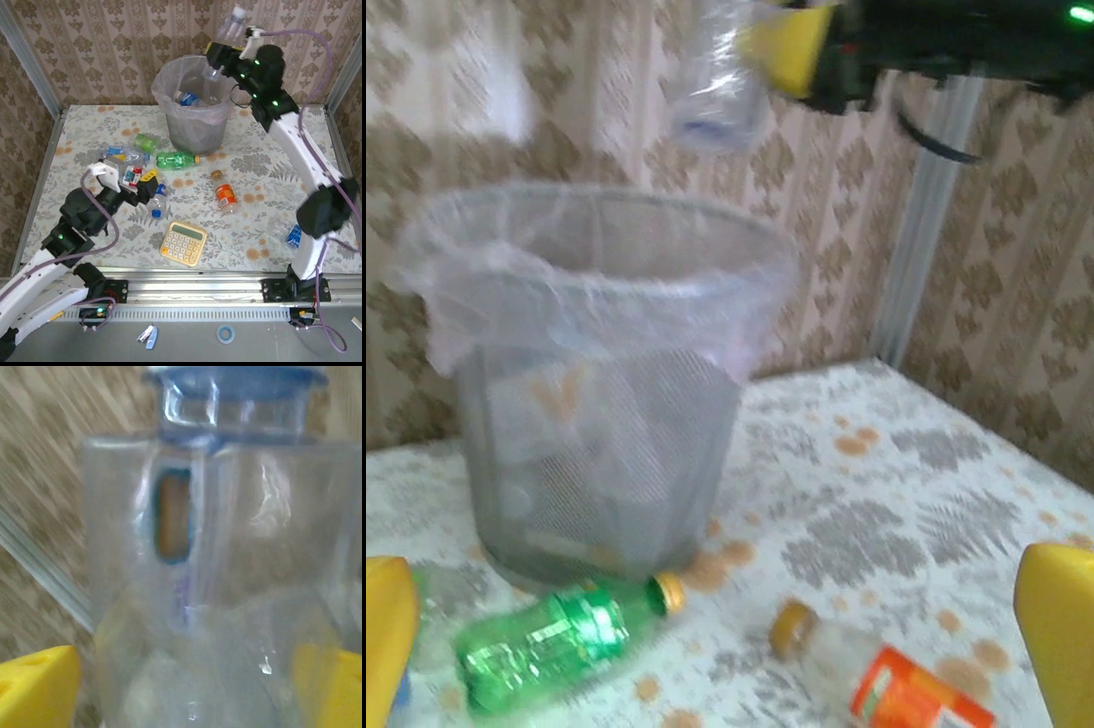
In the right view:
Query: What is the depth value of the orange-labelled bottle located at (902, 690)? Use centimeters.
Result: 35.5 centimeters
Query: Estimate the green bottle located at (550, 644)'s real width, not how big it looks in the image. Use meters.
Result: 0.057 meters
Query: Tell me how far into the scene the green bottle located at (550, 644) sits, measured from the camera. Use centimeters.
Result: 38.4 centimeters
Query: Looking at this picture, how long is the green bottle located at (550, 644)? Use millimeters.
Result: 157 millimeters
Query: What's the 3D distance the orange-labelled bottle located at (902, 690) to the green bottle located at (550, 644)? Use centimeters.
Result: 22.1 centimeters
